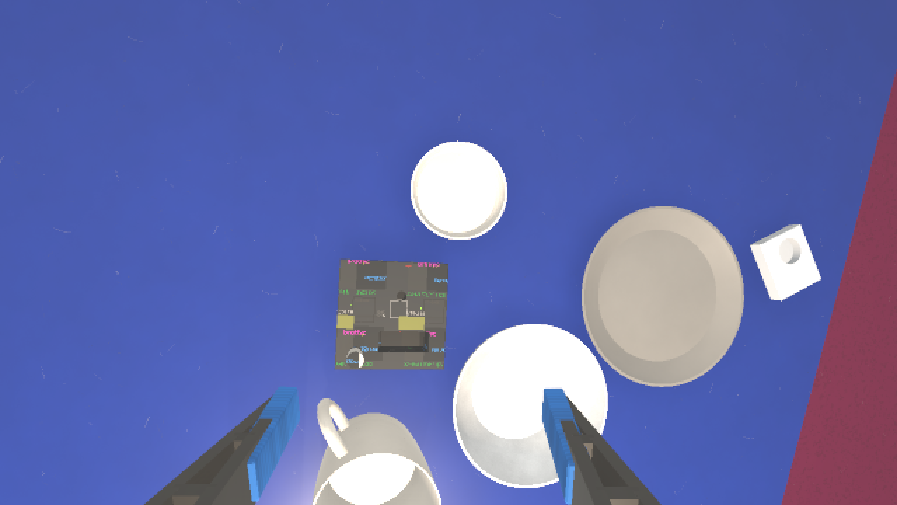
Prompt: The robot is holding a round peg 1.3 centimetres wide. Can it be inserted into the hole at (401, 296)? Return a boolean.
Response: false

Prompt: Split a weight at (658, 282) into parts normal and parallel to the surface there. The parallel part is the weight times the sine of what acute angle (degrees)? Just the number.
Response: 0

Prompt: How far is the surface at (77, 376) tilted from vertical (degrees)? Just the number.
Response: 90

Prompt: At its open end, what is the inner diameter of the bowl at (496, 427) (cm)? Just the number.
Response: 14.5

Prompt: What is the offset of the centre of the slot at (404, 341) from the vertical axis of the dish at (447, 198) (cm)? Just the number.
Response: 14.9

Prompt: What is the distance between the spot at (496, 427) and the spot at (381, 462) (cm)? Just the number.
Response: 11.7

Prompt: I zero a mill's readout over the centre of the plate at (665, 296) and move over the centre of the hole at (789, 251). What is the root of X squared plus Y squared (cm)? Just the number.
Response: 16.3

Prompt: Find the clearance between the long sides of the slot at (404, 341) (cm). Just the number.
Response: 1.8

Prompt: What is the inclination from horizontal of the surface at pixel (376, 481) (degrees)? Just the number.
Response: 0

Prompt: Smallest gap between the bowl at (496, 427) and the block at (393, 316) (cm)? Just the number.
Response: 1.7

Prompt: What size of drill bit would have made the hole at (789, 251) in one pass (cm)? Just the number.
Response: 2.9

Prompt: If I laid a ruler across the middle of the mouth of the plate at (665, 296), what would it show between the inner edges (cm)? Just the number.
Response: 18.4

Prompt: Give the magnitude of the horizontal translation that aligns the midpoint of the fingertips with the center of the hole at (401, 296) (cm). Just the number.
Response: 2.5

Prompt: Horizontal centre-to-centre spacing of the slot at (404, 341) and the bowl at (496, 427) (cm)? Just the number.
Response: 13.5

